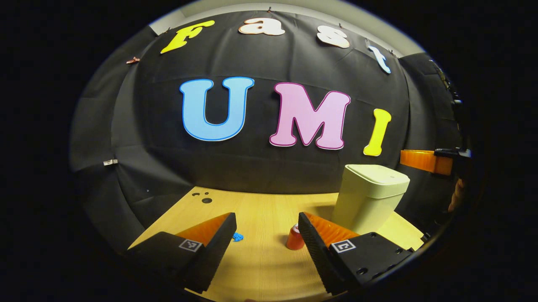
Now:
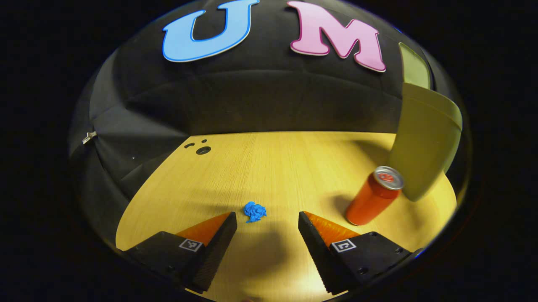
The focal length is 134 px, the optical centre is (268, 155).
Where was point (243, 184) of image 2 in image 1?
hidden
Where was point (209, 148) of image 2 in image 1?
[210, 200]
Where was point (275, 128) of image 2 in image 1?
[256, 191]
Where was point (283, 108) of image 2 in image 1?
[261, 179]
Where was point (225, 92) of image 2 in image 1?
[225, 165]
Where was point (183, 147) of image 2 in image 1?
[191, 194]
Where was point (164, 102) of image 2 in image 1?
[181, 160]
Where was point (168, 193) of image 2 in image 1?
[185, 224]
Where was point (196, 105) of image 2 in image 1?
[204, 169]
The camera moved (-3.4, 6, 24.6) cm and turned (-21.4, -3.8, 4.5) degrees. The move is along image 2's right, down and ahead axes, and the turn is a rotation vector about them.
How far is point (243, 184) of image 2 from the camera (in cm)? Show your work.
Match in image 1: hidden, so can't triangulate
Depth by eye ≈ 28.7 cm
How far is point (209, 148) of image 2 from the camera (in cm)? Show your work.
Match in image 1: (210, 200)
Lens distortion: too large to triangulate
Depth by eye ≈ 42.3 cm
